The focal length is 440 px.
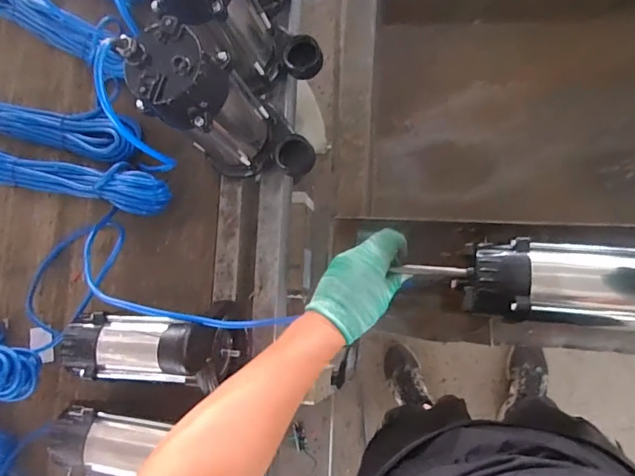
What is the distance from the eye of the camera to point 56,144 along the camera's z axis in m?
0.689

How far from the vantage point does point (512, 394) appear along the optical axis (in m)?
1.181

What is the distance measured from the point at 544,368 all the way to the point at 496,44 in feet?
2.986

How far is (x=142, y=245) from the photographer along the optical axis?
2.206 ft

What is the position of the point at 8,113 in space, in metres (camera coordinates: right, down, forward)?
(-0.486, -0.195, 0.709)

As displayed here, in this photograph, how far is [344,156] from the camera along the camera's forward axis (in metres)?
0.624

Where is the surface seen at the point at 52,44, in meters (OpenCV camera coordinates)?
(-0.432, -0.317, 0.735)

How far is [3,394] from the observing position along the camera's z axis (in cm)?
57.6

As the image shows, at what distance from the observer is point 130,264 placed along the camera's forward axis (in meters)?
0.674

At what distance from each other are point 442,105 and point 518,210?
0.228 metres

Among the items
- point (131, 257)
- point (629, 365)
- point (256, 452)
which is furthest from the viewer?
point (629, 365)

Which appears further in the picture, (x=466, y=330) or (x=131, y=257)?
(x=131, y=257)

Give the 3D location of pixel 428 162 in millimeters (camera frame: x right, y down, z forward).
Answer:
(202, -136, 788)

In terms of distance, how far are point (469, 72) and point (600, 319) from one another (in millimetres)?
474

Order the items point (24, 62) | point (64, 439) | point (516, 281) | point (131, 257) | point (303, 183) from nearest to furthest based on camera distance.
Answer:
1. point (516, 281)
2. point (64, 439)
3. point (131, 257)
4. point (24, 62)
5. point (303, 183)

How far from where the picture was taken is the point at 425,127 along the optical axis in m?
0.780

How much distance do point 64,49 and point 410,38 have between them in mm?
569

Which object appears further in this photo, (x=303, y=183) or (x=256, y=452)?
(x=303, y=183)

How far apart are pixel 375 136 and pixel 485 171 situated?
208 mm

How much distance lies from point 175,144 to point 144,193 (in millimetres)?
90

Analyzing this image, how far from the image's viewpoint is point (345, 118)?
2.111ft

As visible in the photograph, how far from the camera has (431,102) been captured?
0.771 m
